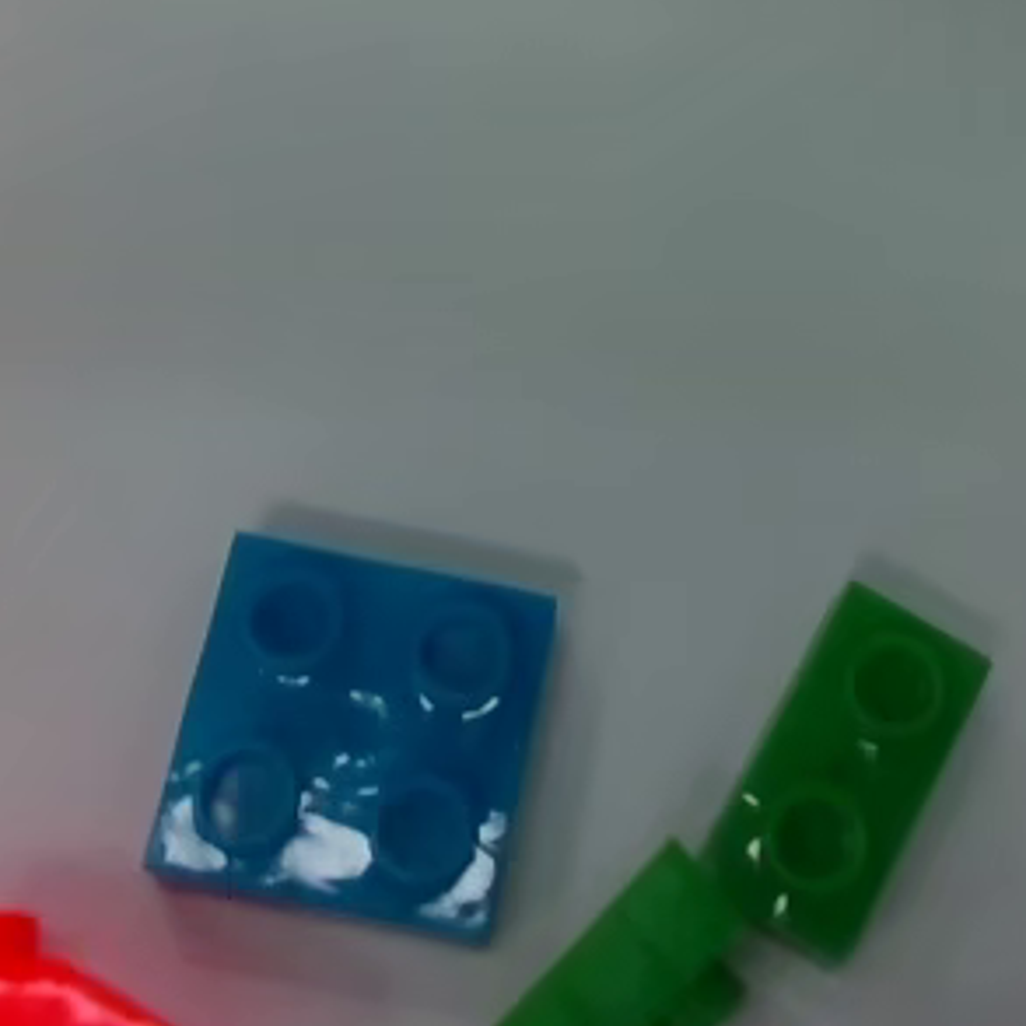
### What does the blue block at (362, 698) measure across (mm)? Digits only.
31

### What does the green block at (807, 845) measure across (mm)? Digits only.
15

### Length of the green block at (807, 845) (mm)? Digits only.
32

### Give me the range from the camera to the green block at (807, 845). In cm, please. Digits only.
19.0

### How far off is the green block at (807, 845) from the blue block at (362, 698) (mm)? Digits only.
42

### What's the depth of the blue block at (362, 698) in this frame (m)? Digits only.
0.192

